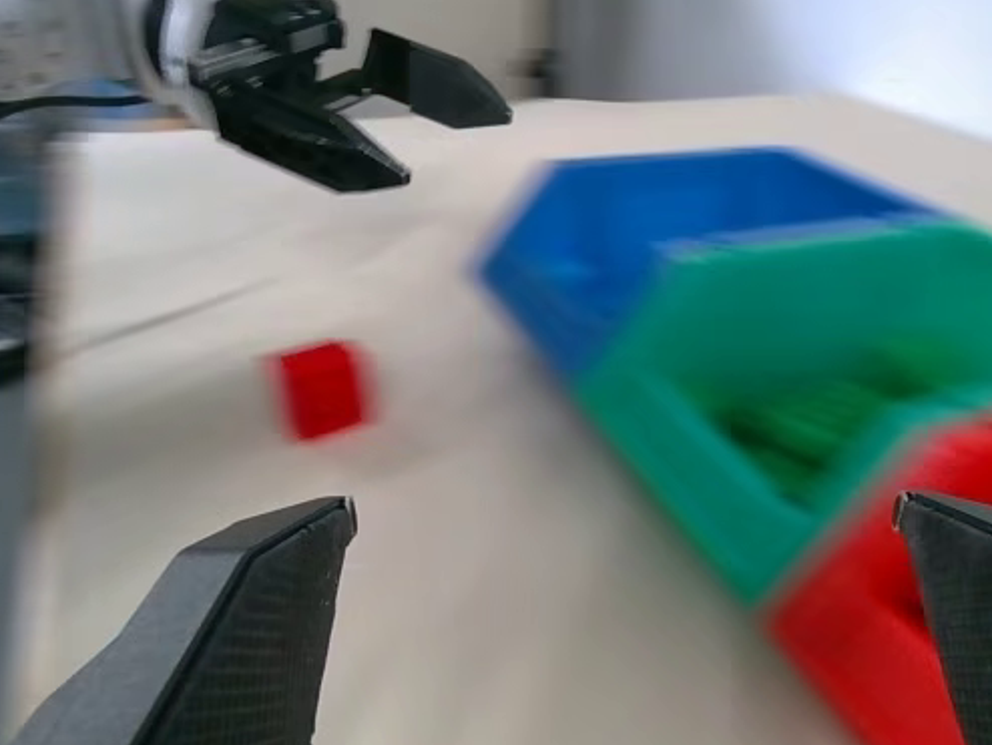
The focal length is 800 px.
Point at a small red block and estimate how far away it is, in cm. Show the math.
Position in the image: (324, 376)
Opposite edges: (314, 345), (335, 431)
Size in the image = √((335 − 314)² + (431 − 345)²) = 89 px
Real size ≈ 3.4 cm
Distance = focal length × real size ÷ size in the image = 800 × 3.4 ÷ 89 = 30.6 cm
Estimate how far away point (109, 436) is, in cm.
31.2
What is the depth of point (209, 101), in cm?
30.2
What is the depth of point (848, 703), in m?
0.197
